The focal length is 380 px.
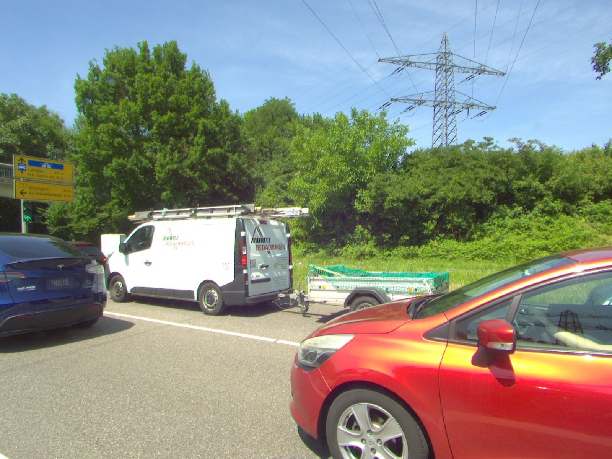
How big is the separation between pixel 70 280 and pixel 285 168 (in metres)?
22.9

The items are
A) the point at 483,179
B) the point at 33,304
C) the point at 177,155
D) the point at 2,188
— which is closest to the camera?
the point at 33,304

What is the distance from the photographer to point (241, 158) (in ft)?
86.4

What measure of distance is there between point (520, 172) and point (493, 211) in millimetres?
2118

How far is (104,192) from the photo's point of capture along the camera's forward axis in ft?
104

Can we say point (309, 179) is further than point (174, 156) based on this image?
No

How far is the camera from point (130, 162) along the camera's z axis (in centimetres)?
2293

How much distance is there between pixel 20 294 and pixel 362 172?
16098 mm

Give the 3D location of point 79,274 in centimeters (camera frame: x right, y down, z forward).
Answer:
(-338, 64, 552)

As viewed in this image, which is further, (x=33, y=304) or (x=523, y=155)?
(x=523, y=155)

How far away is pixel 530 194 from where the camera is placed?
18037 mm

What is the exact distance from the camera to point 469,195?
17.0 metres

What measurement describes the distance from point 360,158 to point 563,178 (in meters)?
9.28

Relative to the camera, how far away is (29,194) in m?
20.6

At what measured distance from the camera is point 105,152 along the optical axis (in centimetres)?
2330

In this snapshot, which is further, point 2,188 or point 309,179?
point 2,188

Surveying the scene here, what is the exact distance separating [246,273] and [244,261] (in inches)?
8.8

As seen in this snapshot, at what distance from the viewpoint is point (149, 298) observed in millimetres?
9486

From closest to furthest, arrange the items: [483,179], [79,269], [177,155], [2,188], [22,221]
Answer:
[79,269], [483,179], [177,155], [2,188], [22,221]

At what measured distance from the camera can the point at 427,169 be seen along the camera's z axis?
18706 millimetres

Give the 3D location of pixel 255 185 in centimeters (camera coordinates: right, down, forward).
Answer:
(-376, -317, 2805)

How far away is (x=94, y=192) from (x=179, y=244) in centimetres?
2386

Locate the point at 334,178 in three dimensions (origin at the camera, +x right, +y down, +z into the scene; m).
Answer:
(1.36, -2.37, 18.31)
